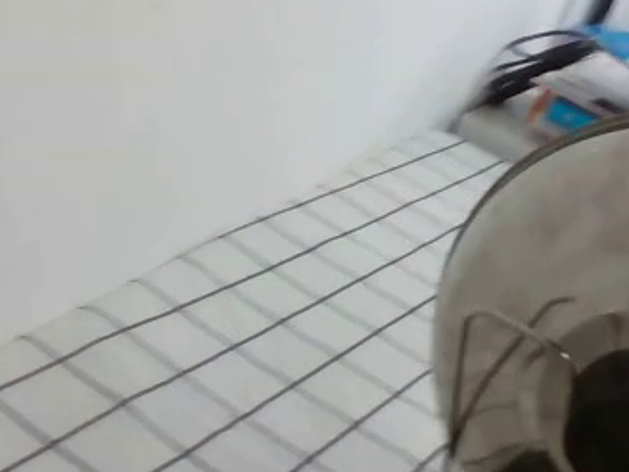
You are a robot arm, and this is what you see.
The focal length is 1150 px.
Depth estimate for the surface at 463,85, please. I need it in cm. The surface at 463,85 sits about 92.7 cm away.
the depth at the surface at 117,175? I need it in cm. 57.8 cm.
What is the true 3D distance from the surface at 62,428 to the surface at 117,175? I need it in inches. Somewhere around 5.0 in.
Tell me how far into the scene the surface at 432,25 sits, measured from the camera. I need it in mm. Roughly 818 mm.
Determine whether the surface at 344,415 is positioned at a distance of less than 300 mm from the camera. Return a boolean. False
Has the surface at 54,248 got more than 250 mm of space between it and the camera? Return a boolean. True
